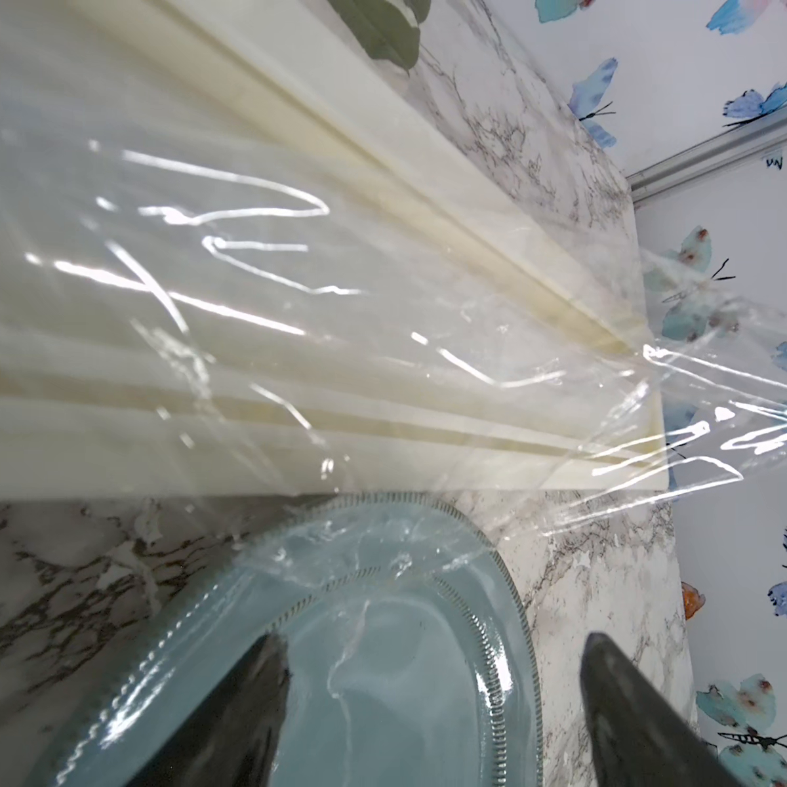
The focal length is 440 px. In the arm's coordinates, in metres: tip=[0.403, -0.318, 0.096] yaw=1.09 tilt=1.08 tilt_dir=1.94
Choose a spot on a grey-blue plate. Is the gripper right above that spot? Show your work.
Grey-blue plate: pixel (436, 673)
Where the gripper would land: (427, 650)
Error right in the image ≈ 0.087 m
Error up in the image ≈ -0.035 m
Image right, in the arm's axes = (cos(yaw), sin(yaw)) = (cos(1.09), sin(1.09)) = (0.462, 0.887)
Image up, in the arm's axes = (-sin(yaw), cos(yaw)) = (-0.887, 0.462)
Move = error right × image right + error up × image up = 0.087 × (0.462, 0.887) + (-0.035) × (-0.887, 0.462) = (0.071, 0.061) m
Target = tip + move = (0.403, -0.318) + (0.071, 0.061) = (0.474, -0.257) m
Distance to move = √(0.071² + 0.061²) = 0.094 m
Lined up (within 0.02 m)? 0.094 ≥ 0.02, so no
